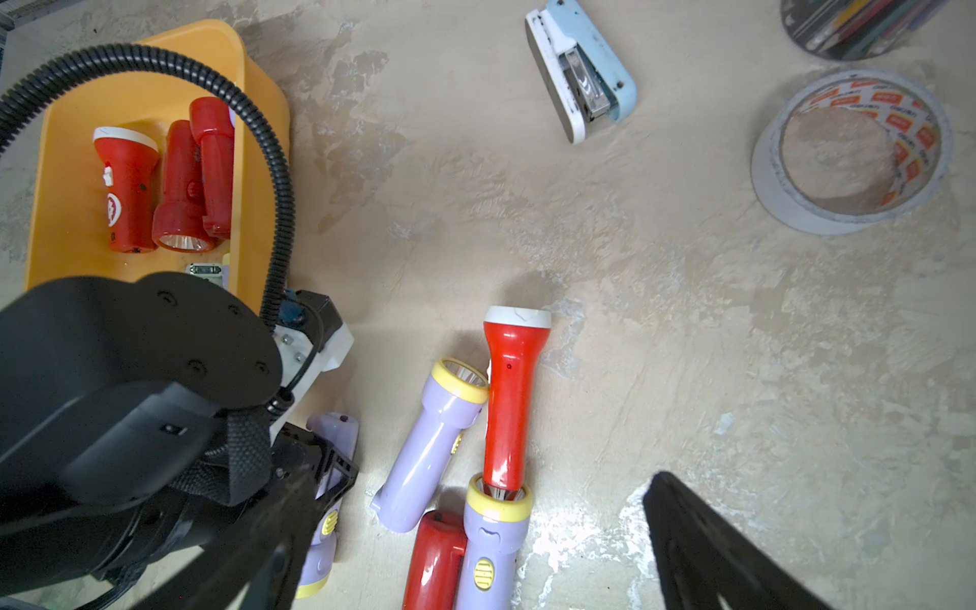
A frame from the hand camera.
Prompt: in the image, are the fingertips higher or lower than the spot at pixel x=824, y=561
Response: The fingertips are higher in the image.

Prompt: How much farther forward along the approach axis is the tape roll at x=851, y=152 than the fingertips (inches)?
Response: 7.4 in in the pointing direction.

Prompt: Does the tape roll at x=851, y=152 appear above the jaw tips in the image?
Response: Yes.

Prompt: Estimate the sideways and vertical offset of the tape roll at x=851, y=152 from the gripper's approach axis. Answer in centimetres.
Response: It's 24.6 cm right and 6.9 cm up.

